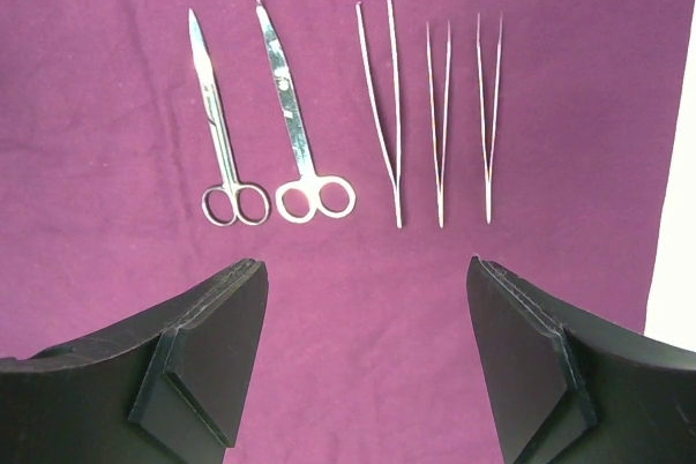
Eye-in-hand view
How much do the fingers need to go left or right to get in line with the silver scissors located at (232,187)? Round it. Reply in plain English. That's 9 centimetres left.
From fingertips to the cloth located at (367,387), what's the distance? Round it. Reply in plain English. The gap is 23 centimetres.
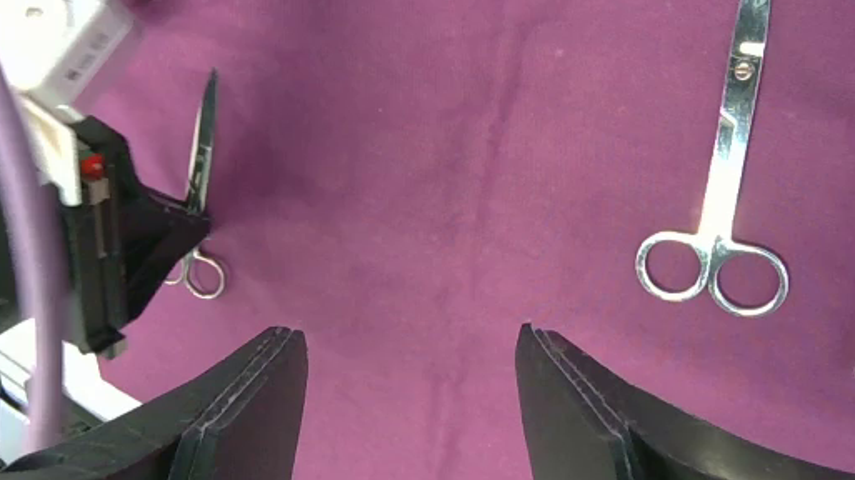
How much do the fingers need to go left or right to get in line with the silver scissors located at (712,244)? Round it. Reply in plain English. That's 11 centimetres right.
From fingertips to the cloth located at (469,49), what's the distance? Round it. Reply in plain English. The gap is 15 centimetres.
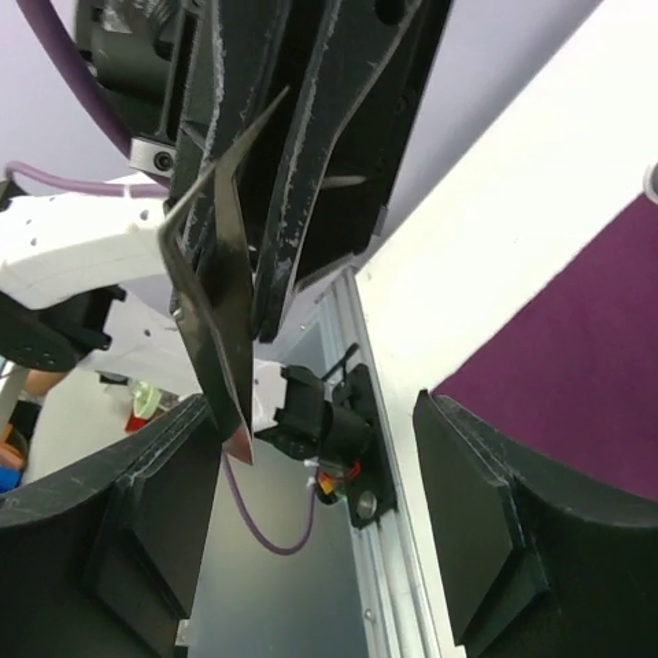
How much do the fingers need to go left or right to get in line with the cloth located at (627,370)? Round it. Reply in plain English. That's 23 centimetres right.
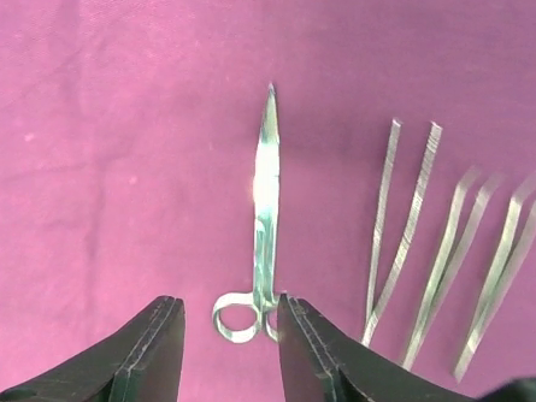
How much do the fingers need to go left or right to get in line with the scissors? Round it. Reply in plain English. That's 2 centimetres right.
